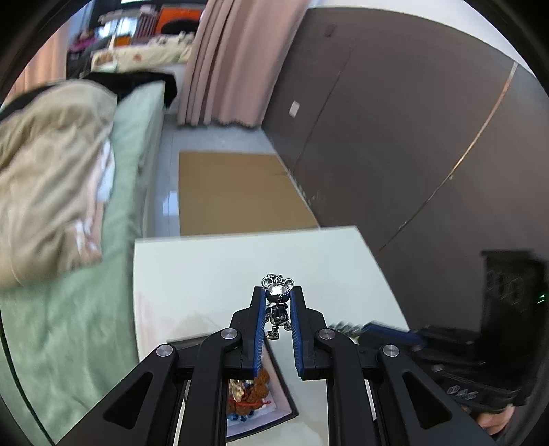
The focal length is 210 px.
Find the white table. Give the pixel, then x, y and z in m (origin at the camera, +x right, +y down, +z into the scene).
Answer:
(213, 268), at (-0.091, 0.043, 0.294)

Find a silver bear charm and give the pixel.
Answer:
[278, 302]

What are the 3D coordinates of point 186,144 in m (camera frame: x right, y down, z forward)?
(-0.593, -0.618, 1.201)

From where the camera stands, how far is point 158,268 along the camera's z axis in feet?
0.86

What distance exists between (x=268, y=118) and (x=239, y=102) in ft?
0.92

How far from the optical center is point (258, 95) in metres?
1.29

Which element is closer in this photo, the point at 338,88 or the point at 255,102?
the point at 338,88

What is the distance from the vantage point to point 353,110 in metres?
0.78

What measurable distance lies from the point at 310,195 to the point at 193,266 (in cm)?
96.2

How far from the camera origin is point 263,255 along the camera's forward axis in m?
0.34

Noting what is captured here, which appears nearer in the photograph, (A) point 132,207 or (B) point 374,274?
(A) point 132,207

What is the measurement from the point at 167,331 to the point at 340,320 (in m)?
0.25

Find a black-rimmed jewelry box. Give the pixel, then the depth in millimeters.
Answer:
(285, 398), 175 millimeters

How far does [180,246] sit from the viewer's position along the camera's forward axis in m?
0.29

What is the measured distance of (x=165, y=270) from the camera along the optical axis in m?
0.27

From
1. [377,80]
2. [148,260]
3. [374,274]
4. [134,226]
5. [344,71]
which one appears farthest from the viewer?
[344,71]

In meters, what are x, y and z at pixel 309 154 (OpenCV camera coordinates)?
(0.186, -0.473, 1.115)

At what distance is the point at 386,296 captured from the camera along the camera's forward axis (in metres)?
0.36

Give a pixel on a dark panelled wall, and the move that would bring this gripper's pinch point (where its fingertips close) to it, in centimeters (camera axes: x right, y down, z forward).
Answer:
(429, 137), offset (51.2, -37.2, 37.8)

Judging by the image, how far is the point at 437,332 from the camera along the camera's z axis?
0.463ft

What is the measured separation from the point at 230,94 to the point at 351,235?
138.8 cm
